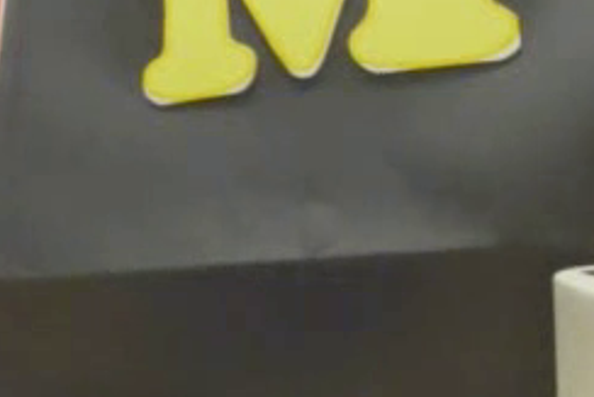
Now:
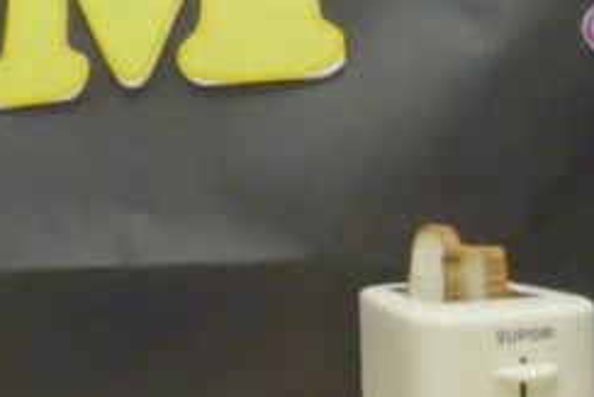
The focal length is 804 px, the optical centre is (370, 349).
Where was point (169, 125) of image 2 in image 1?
[343, 115]
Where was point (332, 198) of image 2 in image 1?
[518, 182]
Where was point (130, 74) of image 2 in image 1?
[300, 64]
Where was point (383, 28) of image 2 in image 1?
[555, 8]
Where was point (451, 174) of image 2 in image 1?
out of view
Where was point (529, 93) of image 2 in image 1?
out of view
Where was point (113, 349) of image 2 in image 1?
[302, 341]
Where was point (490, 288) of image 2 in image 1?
out of view
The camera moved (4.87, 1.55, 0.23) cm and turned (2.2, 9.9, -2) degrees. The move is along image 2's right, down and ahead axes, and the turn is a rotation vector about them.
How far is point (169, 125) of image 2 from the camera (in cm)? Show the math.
Match in image 1: (343, 115)
Lens distortion: too large to triangulate
Depth by eye: about 68.3 cm
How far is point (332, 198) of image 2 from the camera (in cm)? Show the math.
Match in image 1: (518, 182)
Lens distortion: too large to triangulate
Depth by eye: about 68.6 cm
